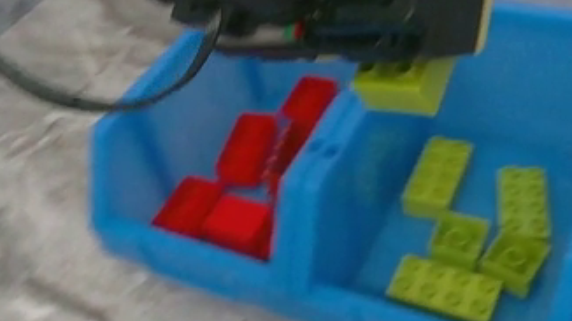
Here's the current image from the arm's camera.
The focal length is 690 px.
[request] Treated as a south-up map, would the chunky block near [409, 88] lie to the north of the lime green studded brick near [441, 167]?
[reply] no
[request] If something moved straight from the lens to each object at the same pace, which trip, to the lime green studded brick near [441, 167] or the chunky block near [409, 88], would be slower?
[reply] the lime green studded brick
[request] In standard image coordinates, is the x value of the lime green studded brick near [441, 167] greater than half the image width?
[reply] yes
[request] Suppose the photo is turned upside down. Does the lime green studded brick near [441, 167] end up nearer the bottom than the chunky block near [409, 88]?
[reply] no
